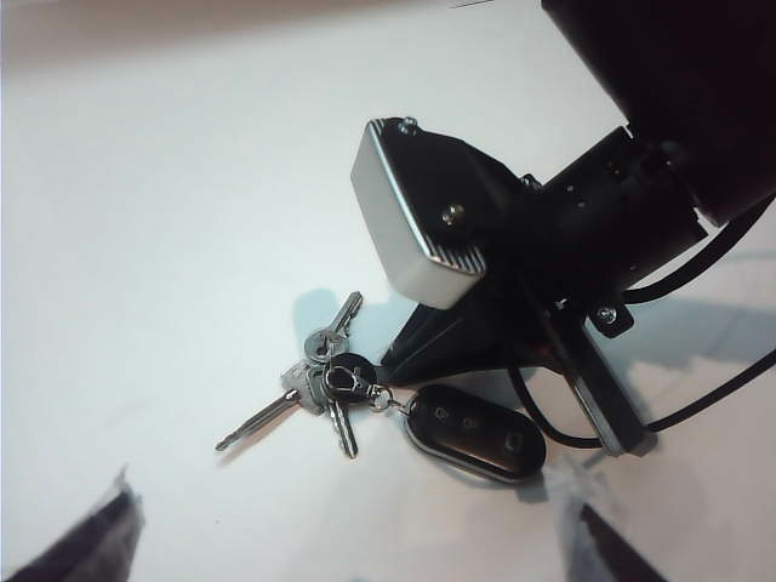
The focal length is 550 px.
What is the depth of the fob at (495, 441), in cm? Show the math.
True size ≈ 6.8 cm
Opposite edges: (408, 409), (543, 460)
Size in pixels = √((543 - 408)² + (460 - 409)²) = 144 px
Depth = focal length × true size / size in pixels = 550 × 6.8 / 144 = 26.0 cm
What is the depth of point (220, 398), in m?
0.267
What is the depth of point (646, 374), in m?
0.320
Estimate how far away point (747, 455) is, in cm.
29.8
